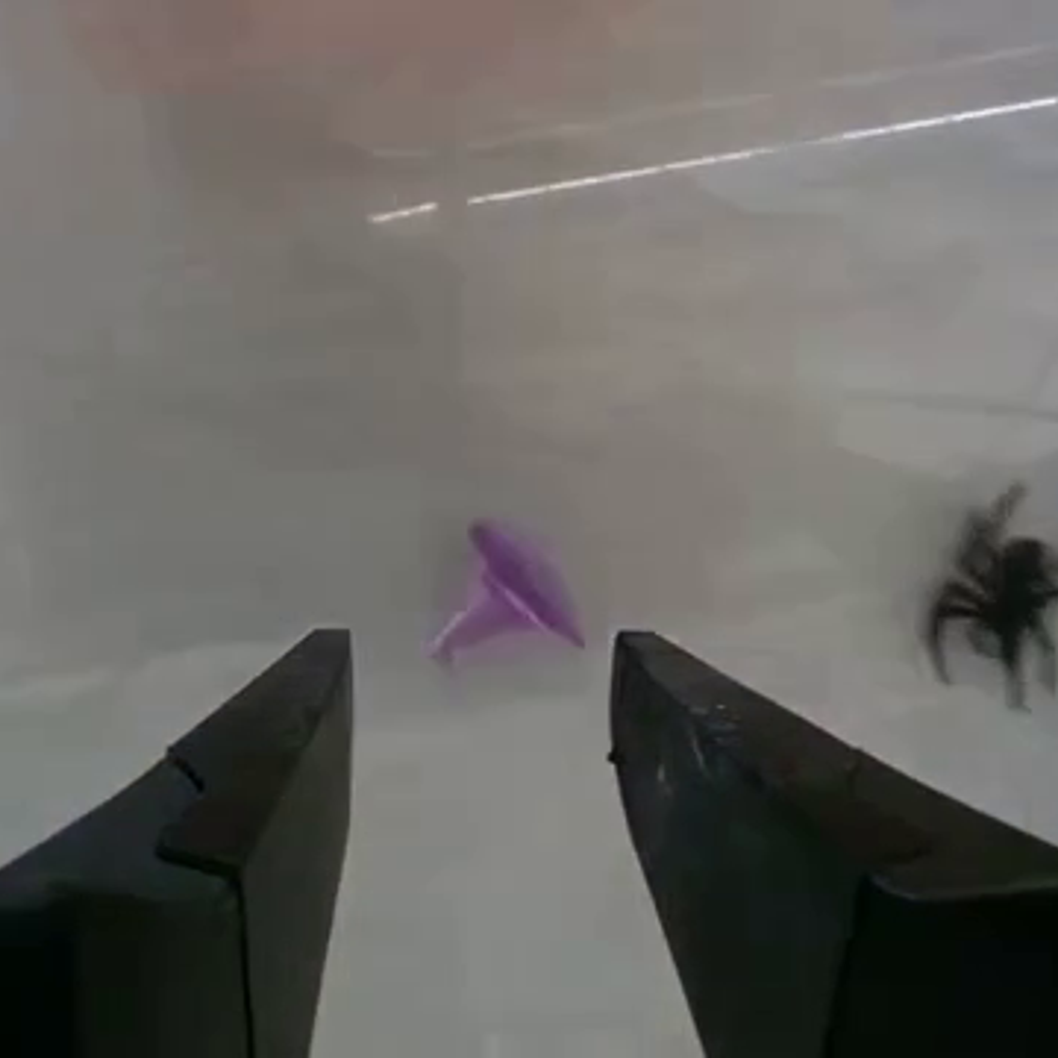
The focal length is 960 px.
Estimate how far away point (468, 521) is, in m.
0.146
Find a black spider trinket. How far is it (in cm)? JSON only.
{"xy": [1009, 592], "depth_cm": 15.3}
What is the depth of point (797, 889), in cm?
7.0
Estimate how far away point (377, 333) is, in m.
0.140
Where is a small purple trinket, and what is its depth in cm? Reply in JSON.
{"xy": [506, 598], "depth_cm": 14.8}
